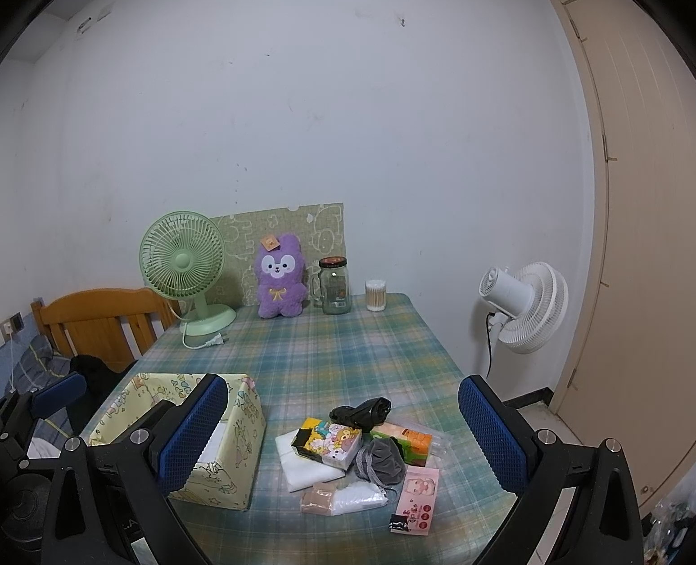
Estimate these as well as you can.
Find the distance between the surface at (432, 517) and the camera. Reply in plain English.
From the viewpoint of this photo, the surface at (432, 517) is 0.206 m away.
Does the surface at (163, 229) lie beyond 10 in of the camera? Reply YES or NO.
YES
